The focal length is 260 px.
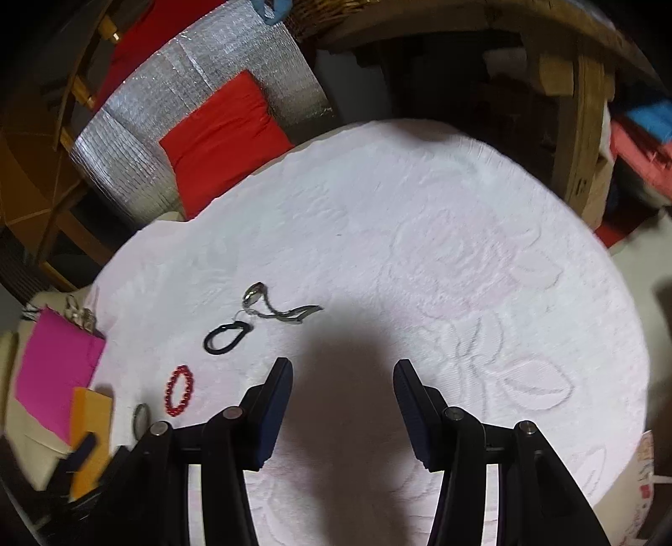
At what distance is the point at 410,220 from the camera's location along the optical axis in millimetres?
255

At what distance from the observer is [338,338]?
217 mm

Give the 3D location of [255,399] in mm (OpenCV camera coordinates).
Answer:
(-31, 38, 87)

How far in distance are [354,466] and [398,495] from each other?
0.039m

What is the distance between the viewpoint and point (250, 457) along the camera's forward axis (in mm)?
65

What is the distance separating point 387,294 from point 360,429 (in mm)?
114

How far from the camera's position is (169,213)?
26.60 inches

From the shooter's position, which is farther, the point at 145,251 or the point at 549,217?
the point at 145,251

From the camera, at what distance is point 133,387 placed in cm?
31.2

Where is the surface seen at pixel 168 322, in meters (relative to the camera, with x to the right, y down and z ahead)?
(-0.274, 0.042, 0.346)

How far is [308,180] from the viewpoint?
1.275 ft

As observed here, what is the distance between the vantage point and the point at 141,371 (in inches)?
12.52

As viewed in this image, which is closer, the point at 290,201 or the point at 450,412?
the point at 450,412

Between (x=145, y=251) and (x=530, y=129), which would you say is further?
(x=145, y=251)

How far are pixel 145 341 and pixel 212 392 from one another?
0.239 meters

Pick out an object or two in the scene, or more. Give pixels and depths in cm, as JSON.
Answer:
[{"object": "silver watch", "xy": [290, 316], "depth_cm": 25.1}]

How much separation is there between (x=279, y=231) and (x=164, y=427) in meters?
0.304

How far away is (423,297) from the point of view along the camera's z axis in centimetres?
20.6
